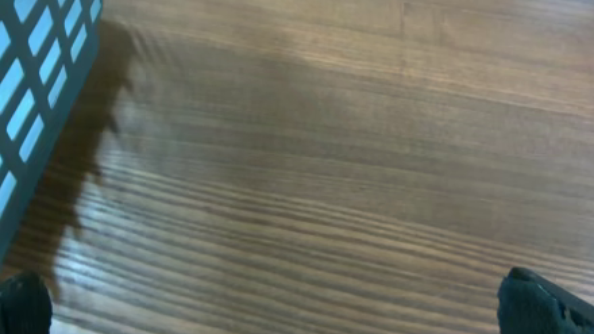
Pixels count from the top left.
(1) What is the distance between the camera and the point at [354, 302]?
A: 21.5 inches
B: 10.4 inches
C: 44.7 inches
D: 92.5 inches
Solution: B: 10.4 inches
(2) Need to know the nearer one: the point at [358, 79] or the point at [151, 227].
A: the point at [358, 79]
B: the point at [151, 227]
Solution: B: the point at [151, 227]
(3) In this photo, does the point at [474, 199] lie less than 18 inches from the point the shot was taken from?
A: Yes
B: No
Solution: A: Yes
